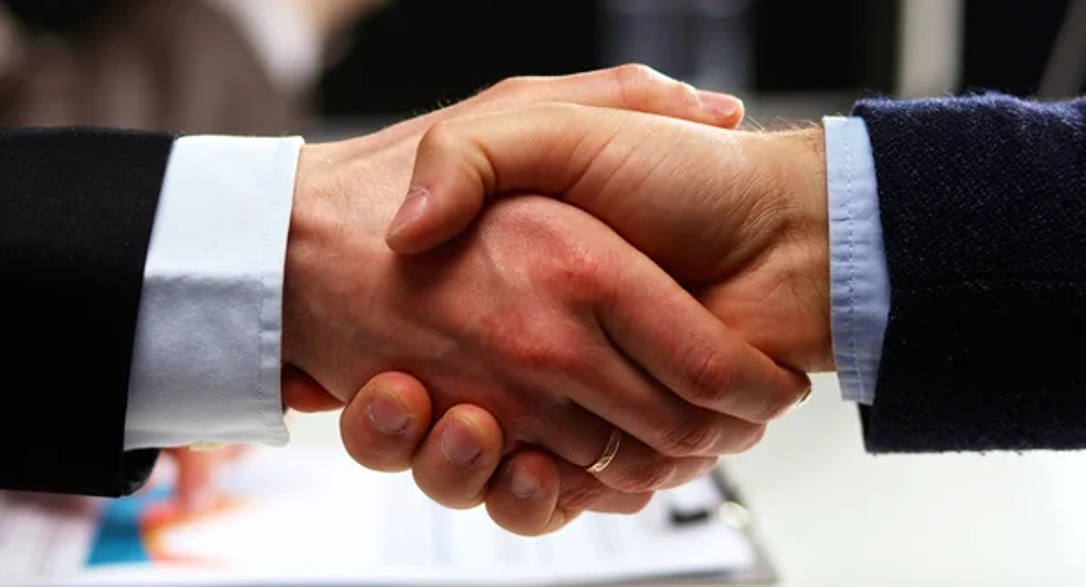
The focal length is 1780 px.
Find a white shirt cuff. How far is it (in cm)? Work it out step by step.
Position in the image: (212, 296)
Endpoints: (187, 444), (238, 140)
Size in the image = √((238 - 187)² + (444 - 140)²) = 308 px
Physical size ≈ 8.5 cm
Distance = focal length · physical size / size in the image = 1780 · 8.5 / 308 = 49.1 cm
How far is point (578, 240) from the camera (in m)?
0.49
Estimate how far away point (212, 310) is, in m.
0.49
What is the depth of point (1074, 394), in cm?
46.2
